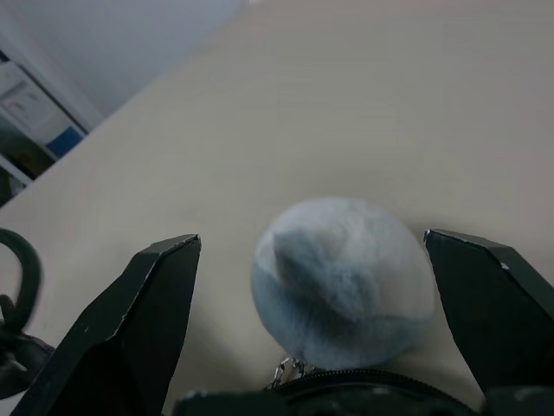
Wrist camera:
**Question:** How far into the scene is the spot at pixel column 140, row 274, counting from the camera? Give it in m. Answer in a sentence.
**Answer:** The depth is 0.071 m.

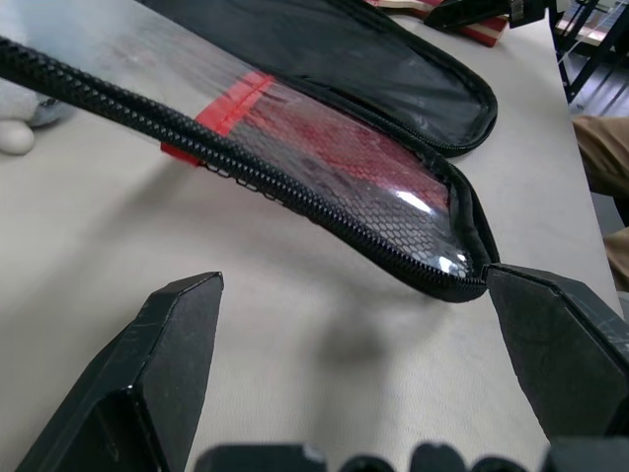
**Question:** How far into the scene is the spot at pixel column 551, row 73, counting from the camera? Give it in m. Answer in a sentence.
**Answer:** The depth is 0.327 m.

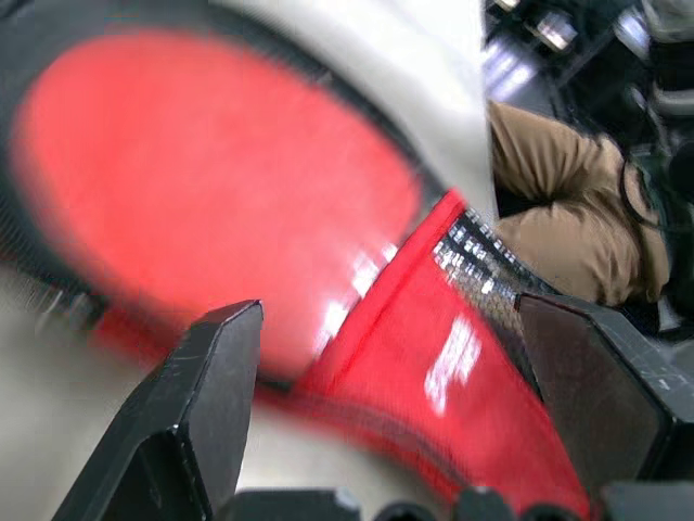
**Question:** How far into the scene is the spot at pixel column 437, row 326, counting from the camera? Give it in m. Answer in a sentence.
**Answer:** The depth is 0.175 m.

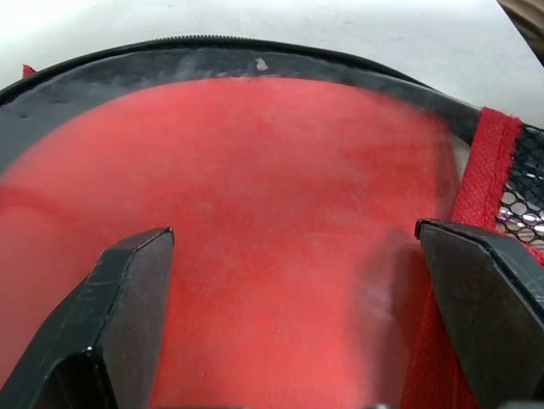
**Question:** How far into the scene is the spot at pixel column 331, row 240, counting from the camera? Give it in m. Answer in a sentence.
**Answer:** The depth is 0.117 m.

